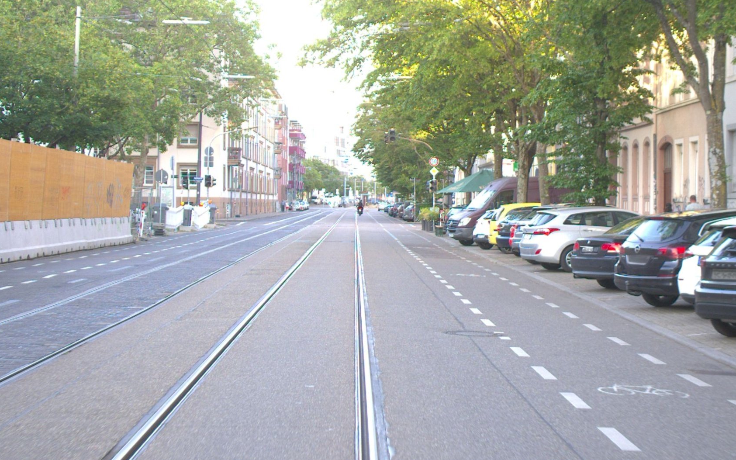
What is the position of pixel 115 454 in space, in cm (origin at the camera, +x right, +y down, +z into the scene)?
(-154, 136, 917)

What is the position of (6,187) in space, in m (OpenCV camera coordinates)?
(-8.60, -1.00, 35.64)

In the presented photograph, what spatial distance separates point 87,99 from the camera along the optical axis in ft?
209

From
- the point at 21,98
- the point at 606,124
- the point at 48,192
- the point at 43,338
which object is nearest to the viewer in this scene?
the point at 43,338

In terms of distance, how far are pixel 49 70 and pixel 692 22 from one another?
3710 centimetres

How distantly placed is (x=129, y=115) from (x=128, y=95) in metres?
4.94

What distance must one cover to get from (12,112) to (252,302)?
4547 cm

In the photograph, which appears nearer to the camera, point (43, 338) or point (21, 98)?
point (43, 338)

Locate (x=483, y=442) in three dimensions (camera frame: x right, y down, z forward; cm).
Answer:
(76, 140, 993)

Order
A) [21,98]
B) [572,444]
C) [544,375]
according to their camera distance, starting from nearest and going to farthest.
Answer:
[572,444], [544,375], [21,98]

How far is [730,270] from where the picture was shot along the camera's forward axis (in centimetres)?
1722

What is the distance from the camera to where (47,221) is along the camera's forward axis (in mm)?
40630

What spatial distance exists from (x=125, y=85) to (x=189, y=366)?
50779mm

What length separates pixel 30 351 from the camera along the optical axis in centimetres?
1563

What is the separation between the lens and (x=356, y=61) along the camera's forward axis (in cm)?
4757

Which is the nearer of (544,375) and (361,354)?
(544,375)

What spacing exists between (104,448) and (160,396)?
8.13 ft

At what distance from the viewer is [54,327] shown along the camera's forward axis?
18289 millimetres

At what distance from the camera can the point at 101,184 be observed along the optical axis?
1894 inches

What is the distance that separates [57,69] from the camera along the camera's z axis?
60830 millimetres

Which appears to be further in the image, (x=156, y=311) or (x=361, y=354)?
(x=156, y=311)

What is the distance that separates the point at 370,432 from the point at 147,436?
150 centimetres

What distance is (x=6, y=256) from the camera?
115ft
